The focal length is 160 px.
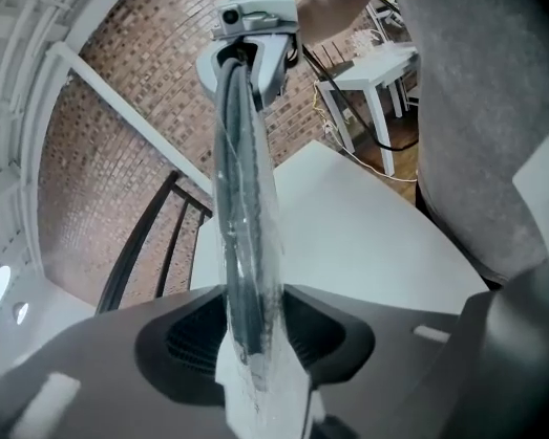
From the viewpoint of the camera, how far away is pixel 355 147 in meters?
1.427

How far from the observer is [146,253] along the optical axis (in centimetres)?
171.6

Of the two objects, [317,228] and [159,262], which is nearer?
[317,228]

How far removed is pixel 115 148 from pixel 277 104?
56.55 inches

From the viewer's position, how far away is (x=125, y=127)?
0.808 meters

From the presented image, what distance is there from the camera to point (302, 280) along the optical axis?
0.959 feet

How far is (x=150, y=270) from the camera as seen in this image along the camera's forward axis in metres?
1.966

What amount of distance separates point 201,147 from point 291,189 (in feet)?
3.474

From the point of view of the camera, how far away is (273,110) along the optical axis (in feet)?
3.605

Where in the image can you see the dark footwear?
(239, 202)

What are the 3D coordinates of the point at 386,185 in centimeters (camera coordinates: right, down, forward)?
(23.1, -6.4, 29.2)

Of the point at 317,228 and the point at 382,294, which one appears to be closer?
the point at 382,294

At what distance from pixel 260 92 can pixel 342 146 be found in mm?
1576

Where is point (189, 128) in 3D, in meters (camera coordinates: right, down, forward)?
(-0.650, -0.717, 1.007)

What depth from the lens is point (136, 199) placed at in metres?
1.226

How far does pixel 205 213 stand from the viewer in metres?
1.290

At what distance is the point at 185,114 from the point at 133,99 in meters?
0.454

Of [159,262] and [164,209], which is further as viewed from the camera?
[159,262]

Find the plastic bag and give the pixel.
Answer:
[268, 401]
